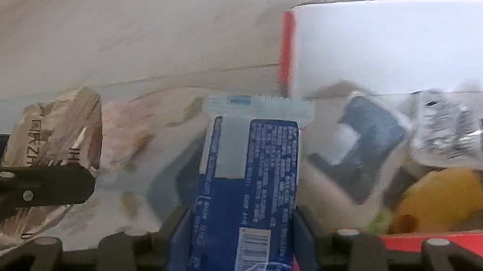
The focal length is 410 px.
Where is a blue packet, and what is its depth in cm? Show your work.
Pixel: (241, 241)
Edge pixels: (198, 185), (295, 195)
Span in pixels = √((295 - 198)² + (195 - 185)²) = 98 px
Physical span ≈ 3.5 cm
Depth = focal length · physical span / span in pixels = 410 · 3.5 / 98 = 14.6 cm
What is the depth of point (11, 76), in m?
0.591
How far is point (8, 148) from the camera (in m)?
0.183
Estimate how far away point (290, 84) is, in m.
0.291
